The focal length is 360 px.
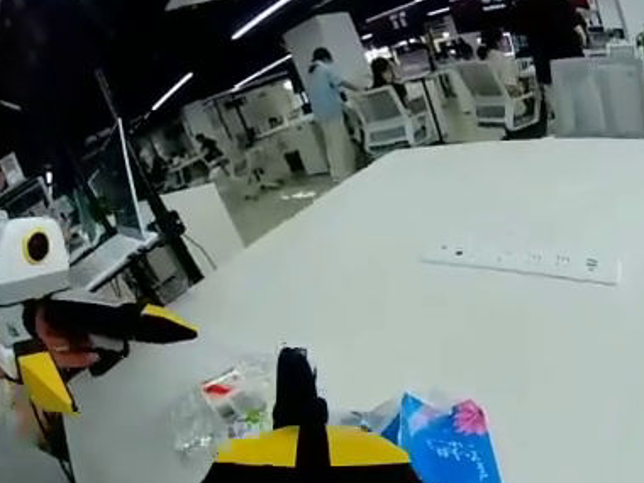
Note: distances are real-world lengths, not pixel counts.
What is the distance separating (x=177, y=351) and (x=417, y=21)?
3.563 meters

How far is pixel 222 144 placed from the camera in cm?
545.8

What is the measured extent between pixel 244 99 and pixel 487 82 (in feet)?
13.524

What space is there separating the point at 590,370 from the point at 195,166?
5734 mm

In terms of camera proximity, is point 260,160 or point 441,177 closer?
point 441,177

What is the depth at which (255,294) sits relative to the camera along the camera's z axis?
0.620 m

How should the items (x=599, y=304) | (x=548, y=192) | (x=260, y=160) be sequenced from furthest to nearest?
1. (x=260, y=160)
2. (x=548, y=192)
3. (x=599, y=304)

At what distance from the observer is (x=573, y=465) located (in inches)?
6.98

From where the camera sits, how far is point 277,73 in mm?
5734

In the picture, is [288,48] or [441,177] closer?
[441,177]

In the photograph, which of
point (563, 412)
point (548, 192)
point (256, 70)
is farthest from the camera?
point (256, 70)

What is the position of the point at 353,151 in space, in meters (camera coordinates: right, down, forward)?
(0.350, -0.992, 3.858)

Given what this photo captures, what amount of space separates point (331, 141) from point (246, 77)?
2842 millimetres

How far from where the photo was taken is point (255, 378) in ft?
1.114

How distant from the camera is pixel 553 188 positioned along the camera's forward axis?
56.2 centimetres

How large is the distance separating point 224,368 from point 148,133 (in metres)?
5.646

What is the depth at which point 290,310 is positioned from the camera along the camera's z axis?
528mm

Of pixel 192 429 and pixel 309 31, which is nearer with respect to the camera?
pixel 192 429

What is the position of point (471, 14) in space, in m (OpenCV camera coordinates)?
(1.392, -2.103, 2.597)

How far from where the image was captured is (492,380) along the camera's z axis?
286 millimetres

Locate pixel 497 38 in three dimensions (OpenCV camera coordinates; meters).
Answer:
(1.597, -1.859, 2.579)

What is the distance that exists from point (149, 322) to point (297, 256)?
454 millimetres

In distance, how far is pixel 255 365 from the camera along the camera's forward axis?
1.171ft
